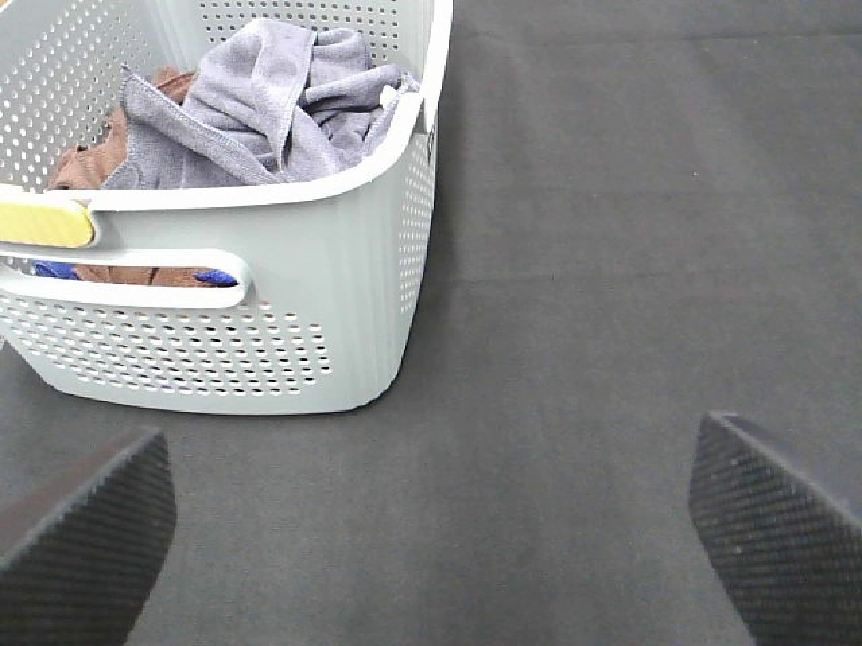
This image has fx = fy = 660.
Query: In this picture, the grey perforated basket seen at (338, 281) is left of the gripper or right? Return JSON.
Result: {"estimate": "left"}
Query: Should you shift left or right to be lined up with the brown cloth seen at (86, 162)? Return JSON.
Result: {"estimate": "left"}
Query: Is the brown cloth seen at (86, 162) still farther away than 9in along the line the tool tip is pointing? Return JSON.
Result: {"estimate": true}
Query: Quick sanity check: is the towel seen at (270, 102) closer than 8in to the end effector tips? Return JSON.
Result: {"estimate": false}
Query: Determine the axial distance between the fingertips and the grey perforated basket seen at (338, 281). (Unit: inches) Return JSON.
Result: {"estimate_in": 7.2}
